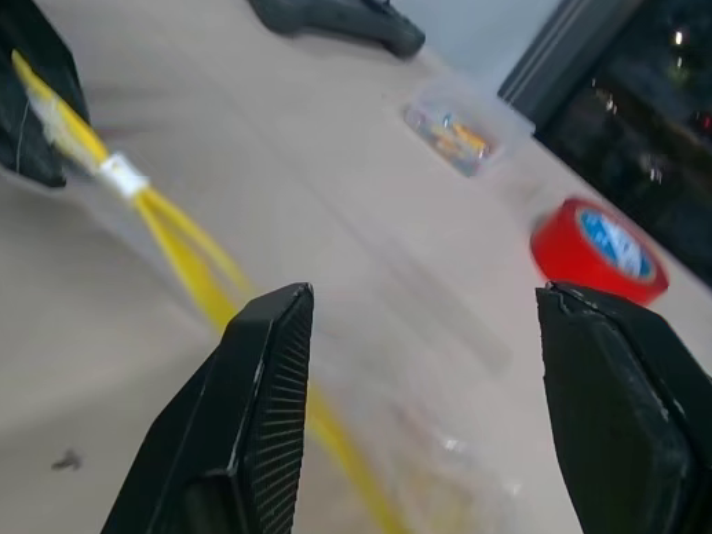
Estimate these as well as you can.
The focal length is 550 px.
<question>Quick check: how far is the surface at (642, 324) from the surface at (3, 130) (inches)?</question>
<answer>7.2</answer>
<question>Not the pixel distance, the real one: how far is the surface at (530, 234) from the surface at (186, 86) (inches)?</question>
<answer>12.1</answer>
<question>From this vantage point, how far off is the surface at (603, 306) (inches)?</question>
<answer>3.1</answer>
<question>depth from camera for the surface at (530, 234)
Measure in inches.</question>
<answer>18.7</answer>
